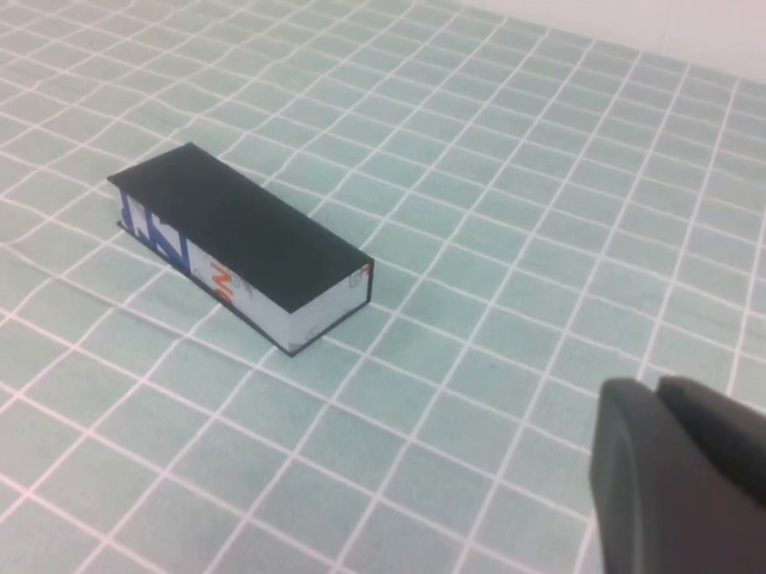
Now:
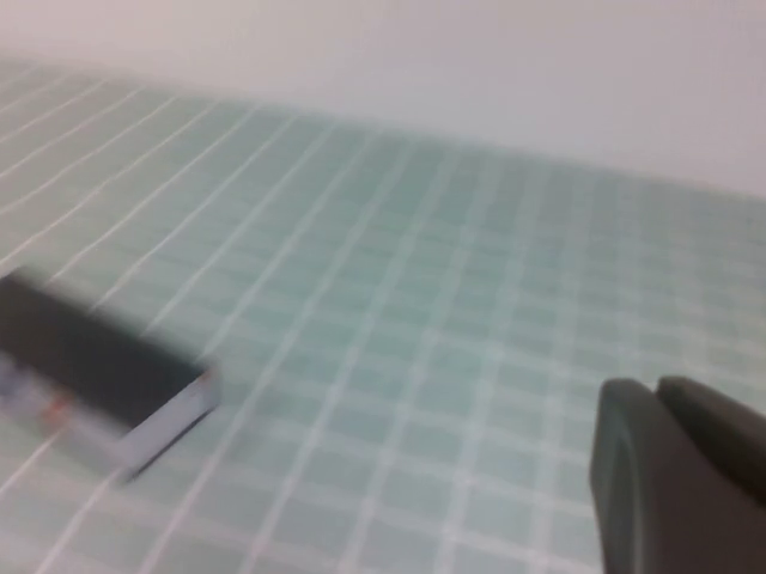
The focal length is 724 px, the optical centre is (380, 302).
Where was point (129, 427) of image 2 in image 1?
[290, 309]
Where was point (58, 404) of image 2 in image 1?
[226, 274]
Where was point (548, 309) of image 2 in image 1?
[736, 242]
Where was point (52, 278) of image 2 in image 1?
[220, 156]
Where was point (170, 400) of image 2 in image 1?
[330, 287]
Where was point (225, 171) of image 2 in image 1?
[392, 63]
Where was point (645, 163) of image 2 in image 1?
out of view
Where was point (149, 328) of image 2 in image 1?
[309, 215]
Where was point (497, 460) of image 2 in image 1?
hidden
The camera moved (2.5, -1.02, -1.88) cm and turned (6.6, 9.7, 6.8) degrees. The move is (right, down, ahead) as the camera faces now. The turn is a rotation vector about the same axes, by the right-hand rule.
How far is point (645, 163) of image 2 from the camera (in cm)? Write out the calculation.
Match in image 1: out of view, so can't triangulate
Estimated depth ≈ 76.2 cm
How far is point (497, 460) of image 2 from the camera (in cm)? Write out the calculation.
Match in image 1: hidden, so can't triangulate
Estimated depth ≈ 44.9 cm
